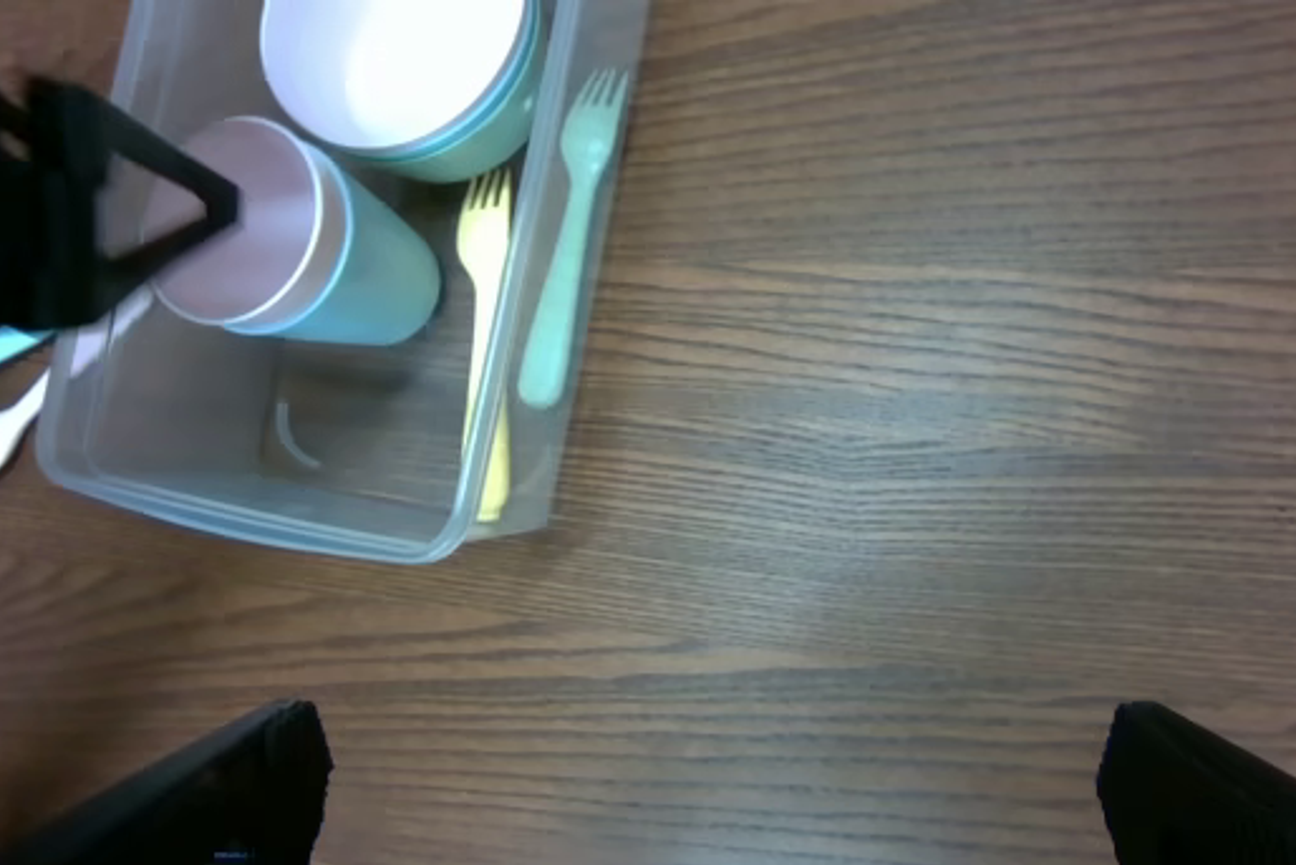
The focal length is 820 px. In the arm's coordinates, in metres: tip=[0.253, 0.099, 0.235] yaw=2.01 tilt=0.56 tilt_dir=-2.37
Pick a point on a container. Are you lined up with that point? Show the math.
Container: at (291, 450)
Where the gripper would land: (823, 593)
Gap right in the image: about -0.257 m
Gap up in the image: about 0.062 m
Image right, in the arm's axes = (cos(yaw), sin(yaw)) = (cos(2.01), sin(2.01)) = (-0.425, 0.905)
Image up, in the arm's axes = (-sin(yaw), cos(yaw)) = (-0.905, -0.425)
Move = gap right * image right + gap up * image up = -0.257 * (-0.425, 0.905) + 0.062 * (-0.905, -0.425) = (0.053, -0.259) m
New position = tip + move = (0.253, 0.099) + (0.053, -0.259) = (0.306, -0.160) m
Length of the move = sqrt(0.053^2 + (-0.259)^2) = 0.264 m
Lined up (within 0.02 m)? 0.264 >= 0.02, so no
